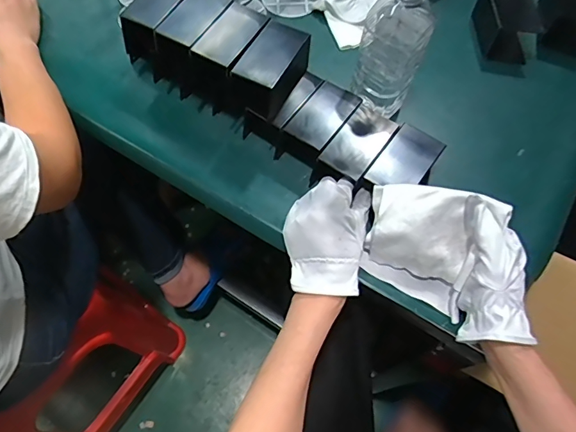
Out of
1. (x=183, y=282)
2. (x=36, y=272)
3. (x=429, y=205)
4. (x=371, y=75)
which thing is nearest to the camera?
(x=429, y=205)

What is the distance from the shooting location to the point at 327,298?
466 mm

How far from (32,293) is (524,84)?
0.74 meters

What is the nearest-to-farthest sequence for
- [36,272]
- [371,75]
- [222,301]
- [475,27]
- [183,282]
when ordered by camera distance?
1. [371,75]
2. [36,272]
3. [475,27]
4. [183,282]
5. [222,301]

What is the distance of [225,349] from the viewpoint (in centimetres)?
115.8

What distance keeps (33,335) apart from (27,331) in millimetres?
11

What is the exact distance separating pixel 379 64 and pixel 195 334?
2.954 feet

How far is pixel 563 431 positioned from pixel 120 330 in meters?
0.69

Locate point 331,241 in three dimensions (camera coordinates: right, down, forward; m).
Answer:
(0.045, 0.027, 0.473)

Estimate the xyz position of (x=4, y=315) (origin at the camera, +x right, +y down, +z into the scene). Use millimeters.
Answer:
(-357, 126, 516)

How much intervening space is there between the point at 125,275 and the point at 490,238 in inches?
40.26

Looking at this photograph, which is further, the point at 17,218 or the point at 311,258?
the point at 311,258

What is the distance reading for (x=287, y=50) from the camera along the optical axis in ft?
1.68

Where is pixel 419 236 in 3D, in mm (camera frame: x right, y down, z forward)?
(137, 21, 472)

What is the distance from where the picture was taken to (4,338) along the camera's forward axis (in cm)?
51.7

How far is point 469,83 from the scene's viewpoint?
0.63 meters

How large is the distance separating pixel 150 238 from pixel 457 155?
2.060 feet

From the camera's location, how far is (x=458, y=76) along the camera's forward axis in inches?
24.90

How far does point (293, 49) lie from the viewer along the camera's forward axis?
0.51 meters

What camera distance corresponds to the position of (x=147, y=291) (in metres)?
1.18

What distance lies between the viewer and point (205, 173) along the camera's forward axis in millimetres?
560

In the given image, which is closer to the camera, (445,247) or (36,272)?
(445,247)

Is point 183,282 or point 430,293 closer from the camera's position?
point 430,293
